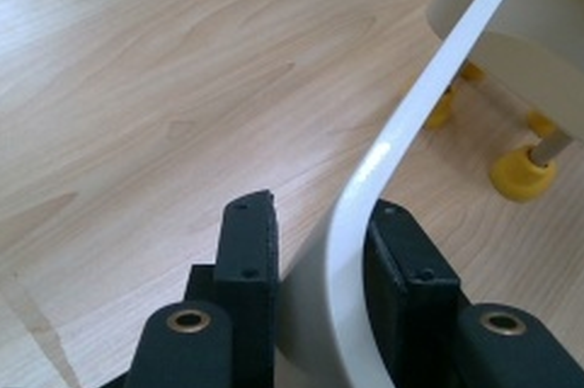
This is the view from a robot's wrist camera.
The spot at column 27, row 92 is 0.0 centimetres above the table.
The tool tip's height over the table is 15.4 centimetres.
